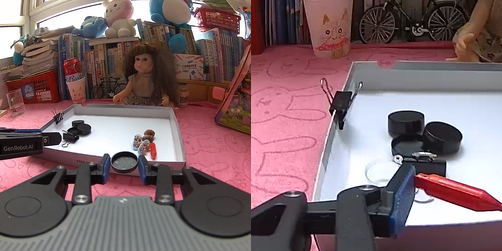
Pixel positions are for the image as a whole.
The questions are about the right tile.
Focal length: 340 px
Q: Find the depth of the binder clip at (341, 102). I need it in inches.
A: The camera sees the binder clip at (341, 102) at a depth of 11.6 inches.
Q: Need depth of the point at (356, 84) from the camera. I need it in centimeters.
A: From where the picture was taken, the point at (356, 84) is about 37.7 centimeters away.
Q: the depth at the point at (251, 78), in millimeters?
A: The distance between the lens and the point at (251, 78) is 430 millimeters.
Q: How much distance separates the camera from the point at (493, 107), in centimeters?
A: The depth of the point at (493, 107) is 34.3 centimeters.
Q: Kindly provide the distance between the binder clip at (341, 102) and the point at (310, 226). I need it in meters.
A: The segment joining the binder clip at (341, 102) and the point at (310, 226) has a length of 0.205 meters.
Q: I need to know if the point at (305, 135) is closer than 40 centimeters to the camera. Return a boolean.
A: true
